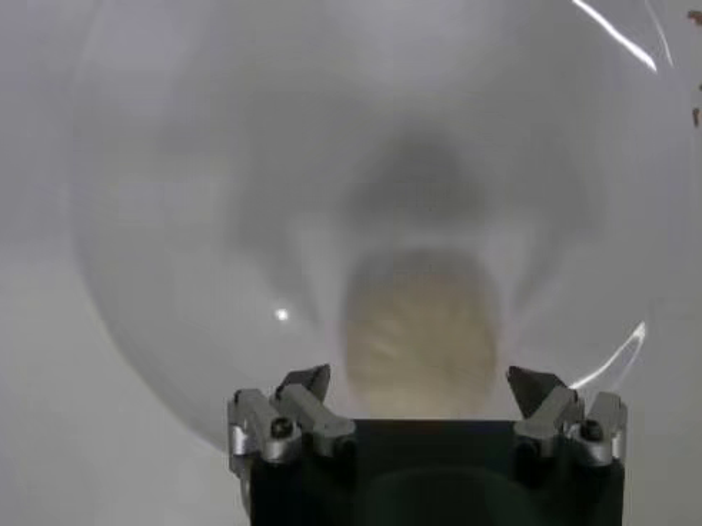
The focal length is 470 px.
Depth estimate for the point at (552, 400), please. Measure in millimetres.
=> 164 mm
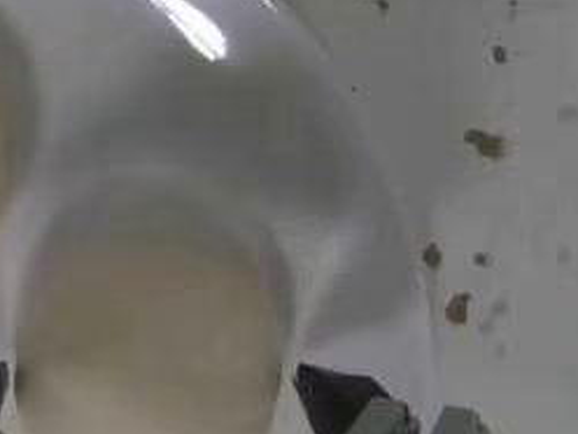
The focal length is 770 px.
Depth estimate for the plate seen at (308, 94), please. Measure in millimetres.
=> 231 mm
